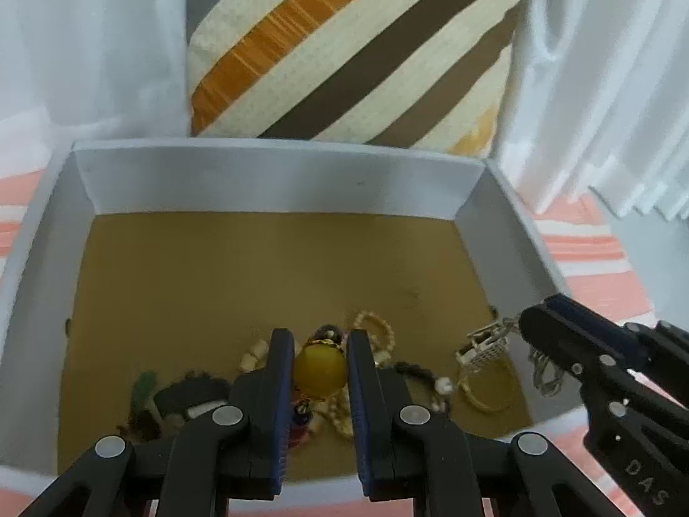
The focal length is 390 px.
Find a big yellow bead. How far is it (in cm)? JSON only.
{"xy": [321, 366], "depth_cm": 10.8}
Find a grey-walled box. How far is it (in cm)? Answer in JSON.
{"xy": [89, 179], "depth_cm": 34.6}
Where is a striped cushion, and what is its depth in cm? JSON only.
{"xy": [353, 10], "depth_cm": 31.0}
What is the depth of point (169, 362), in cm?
30.3
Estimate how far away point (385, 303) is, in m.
0.39
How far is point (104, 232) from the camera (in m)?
0.37
